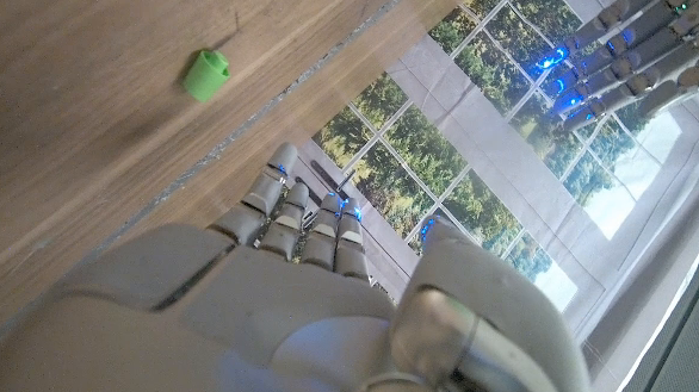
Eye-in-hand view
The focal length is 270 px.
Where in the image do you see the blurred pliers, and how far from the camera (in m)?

no blurred pliers visible

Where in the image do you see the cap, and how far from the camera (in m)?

column 208, row 74, 0.167 meters

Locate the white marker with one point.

not visible

